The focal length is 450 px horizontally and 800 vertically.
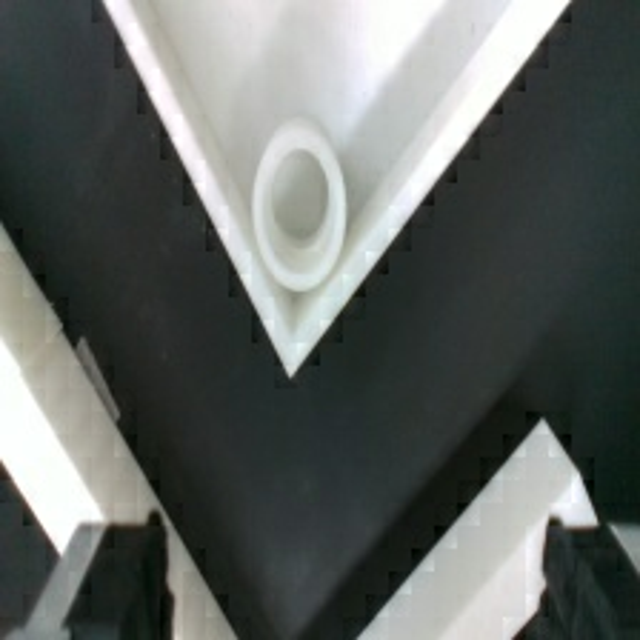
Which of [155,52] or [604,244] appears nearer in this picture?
[155,52]

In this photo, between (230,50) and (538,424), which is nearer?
(230,50)

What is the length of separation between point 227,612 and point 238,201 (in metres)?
0.114

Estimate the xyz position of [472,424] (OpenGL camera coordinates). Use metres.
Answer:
(0.066, -0.027, -0.201)

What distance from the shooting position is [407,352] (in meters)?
0.194

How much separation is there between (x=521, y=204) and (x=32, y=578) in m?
0.235

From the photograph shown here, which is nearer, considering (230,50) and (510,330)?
(230,50)

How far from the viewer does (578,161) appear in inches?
7.28

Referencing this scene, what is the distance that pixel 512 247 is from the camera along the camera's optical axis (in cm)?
18.8

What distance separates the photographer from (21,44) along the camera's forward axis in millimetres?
167

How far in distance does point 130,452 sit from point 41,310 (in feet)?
0.150

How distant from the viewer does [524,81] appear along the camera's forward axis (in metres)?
0.179

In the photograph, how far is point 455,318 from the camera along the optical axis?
7.56 inches

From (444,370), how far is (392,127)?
0.208 ft

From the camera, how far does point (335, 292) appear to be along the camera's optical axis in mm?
150

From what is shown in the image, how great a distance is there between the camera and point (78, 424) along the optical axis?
17.2 centimetres

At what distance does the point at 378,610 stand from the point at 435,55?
0.468 ft

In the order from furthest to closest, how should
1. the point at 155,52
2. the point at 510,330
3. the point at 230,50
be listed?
the point at 510,330 → the point at 230,50 → the point at 155,52

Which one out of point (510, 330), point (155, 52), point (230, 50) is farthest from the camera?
point (510, 330)

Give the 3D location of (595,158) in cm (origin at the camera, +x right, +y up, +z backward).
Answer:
(11.1, 3.6, -18.5)

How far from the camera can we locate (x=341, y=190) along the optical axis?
149mm

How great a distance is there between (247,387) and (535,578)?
126 mm

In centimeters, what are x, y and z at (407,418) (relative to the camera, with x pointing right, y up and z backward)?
(3.6, -2.6, -19.9)
